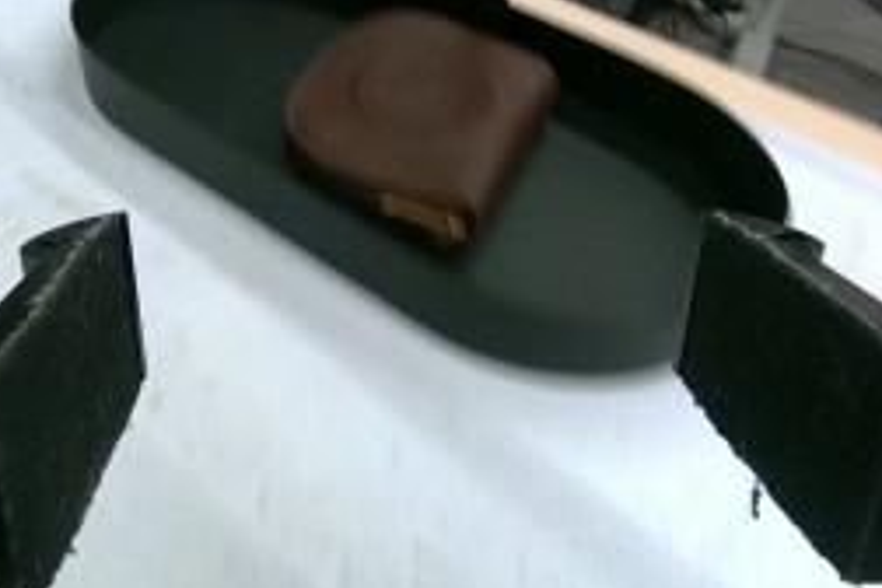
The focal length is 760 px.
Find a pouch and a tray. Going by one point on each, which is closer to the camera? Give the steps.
Pouch: at (421, 110), depth ~ 27.3 cm
Tray: at (187, 75), depth ~ 33.0 cm
Depths: 27.3 < 33.0
Closer to the camera: pouch
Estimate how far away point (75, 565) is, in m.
0.18
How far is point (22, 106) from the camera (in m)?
0.31
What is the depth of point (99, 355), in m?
0.10
